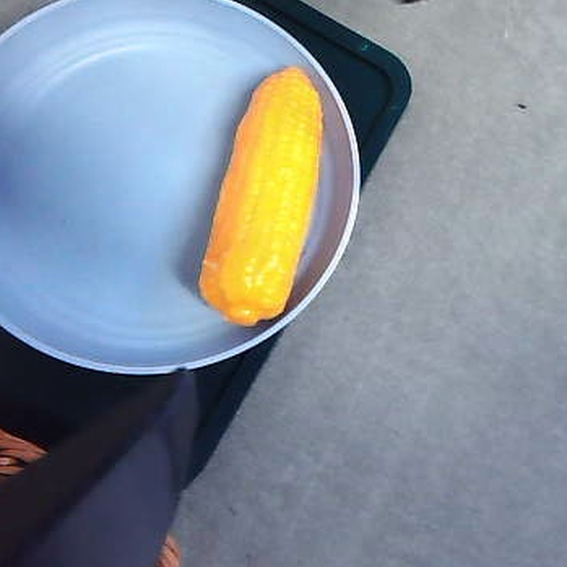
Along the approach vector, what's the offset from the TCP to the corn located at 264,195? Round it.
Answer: Around 9 in to go.
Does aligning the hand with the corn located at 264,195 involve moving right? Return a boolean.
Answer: false
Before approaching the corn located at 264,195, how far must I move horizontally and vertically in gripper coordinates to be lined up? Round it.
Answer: You'd move 2 in left and 2 in down.
